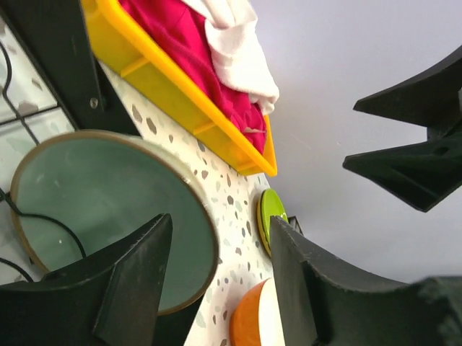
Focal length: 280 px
Operator: Suppose a toy car drives from the pale green bowl seen at (103, 183) straight to the photo's right side. Does it have to cross the middle of the photo?
Robot: yes
Operator: When the yellow tray seen at (119, 41) is dragged toward the photo's centre, which side of it leads, left or right?
Robot: right
Operator: Someone sees this photo reflected in a mirror. Which half, left or right, should they look at to find the part of the pale green bowl seen at (103, 183)?
Robot: right
